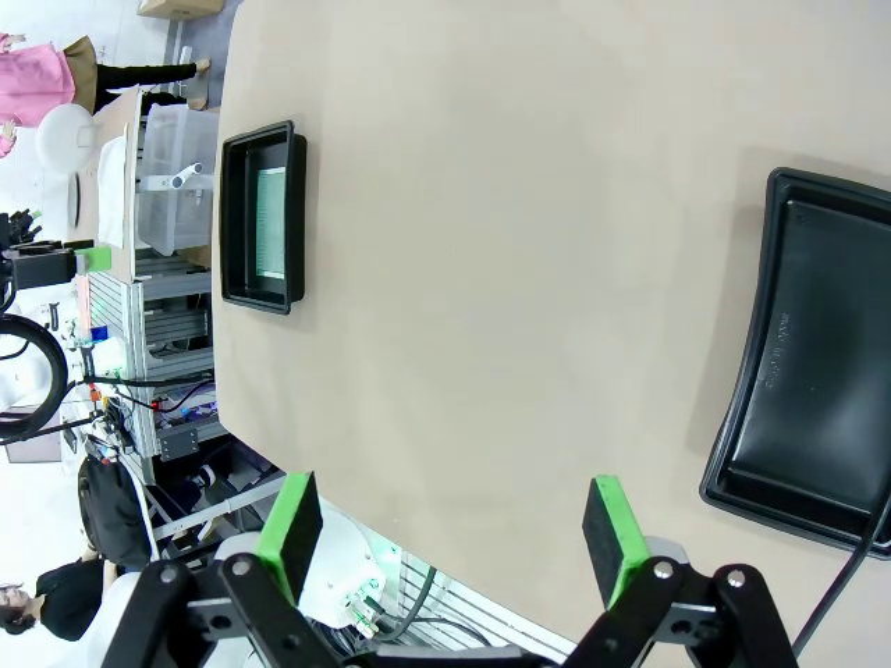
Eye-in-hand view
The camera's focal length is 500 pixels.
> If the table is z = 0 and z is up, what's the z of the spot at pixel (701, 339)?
The spot at pixel (701, 339) is 0.0 centimeters above the table.
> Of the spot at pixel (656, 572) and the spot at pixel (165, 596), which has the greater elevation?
The one that's higher is the spot at pixel (165, 596).
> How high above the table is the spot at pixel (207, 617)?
The spot at pixel (207, 617) is 27.9 centimeters above the table.
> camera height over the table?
The camera is 30.6 centimeters above the table.
